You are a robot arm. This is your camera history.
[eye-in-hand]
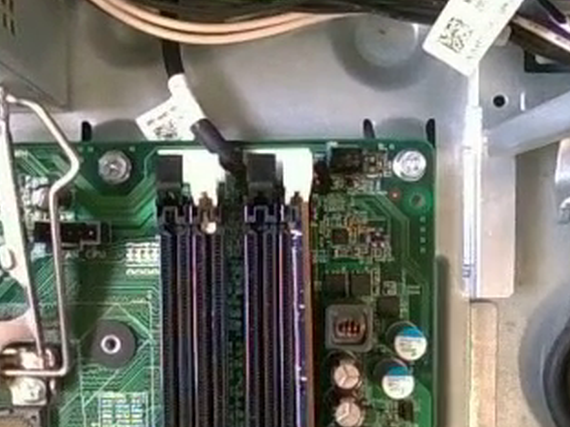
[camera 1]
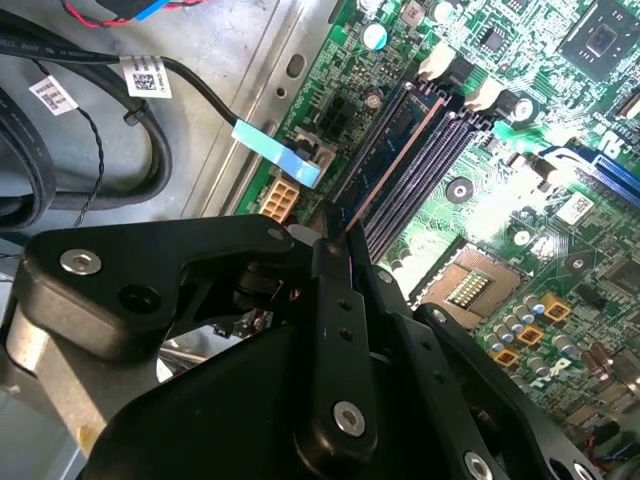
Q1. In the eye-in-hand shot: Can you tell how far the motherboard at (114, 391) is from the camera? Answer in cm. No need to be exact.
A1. 17 cm

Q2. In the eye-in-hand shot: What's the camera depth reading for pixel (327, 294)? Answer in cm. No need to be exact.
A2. 18 cm

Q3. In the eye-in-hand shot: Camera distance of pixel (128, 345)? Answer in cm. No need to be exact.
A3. 17 cm

